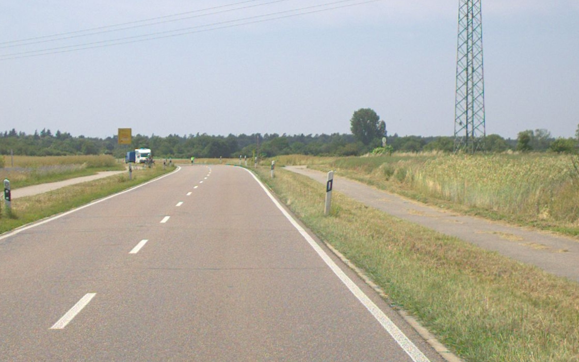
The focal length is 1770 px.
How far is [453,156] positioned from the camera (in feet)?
249

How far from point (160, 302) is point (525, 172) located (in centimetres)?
3913

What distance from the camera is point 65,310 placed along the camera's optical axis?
55.3 ft

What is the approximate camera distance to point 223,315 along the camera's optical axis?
1644 centimetres

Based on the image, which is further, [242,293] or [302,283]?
[302,283]

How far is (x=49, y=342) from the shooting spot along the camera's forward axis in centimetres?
1401

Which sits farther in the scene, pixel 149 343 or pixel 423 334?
pixel 423 334

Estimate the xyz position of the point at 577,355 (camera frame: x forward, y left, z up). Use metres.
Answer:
(12.35, -2.00, -1.21)

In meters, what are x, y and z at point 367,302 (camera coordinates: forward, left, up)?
(18.07, -0.80, -1.23)

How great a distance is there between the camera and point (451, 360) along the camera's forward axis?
1310 cm

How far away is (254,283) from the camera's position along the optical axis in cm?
2032

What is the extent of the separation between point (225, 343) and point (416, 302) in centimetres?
456

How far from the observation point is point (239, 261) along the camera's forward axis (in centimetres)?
2467

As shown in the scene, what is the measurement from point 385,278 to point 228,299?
4138 millimetres

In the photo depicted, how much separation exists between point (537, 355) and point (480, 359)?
2.72 feet

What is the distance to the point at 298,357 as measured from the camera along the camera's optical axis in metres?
13.2

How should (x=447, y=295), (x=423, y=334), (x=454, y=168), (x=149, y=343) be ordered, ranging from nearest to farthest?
(x=149, y=343), (x=423, y=334), (x=447, y=295), (x=454, y=168)

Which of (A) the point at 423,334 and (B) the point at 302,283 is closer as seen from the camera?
(A) the point at 423,334

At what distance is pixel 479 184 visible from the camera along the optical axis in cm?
6250

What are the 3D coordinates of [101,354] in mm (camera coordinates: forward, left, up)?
(13155, 1402, -1286)

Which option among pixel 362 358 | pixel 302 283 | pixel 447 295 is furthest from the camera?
pixel 302 283

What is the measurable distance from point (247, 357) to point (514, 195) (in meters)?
42.5

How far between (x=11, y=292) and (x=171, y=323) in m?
4.03
